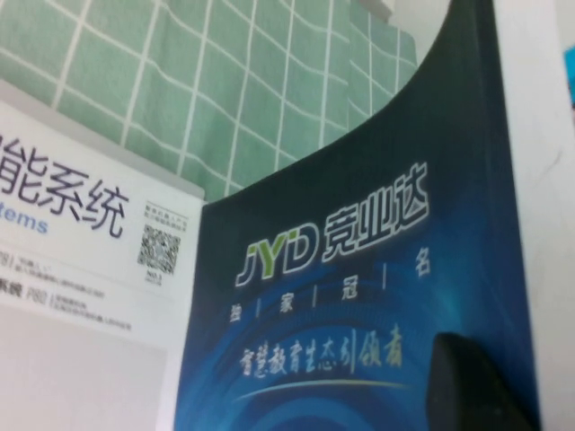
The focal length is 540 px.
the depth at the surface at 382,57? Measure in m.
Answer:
From the viewpoint of this photo, the surface at 382,57 is 0.509 meters away.
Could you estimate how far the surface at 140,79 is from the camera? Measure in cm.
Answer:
The camera sees the surface at 140,79 at a depth of 30.2 centimeters.
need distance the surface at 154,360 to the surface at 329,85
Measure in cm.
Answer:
Straight-line distance, the surface at 154,360 to the surface at 329,85: 26.3 centimeters.
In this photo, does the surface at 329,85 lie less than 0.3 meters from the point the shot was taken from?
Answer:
No
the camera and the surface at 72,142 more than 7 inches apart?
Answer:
Yes
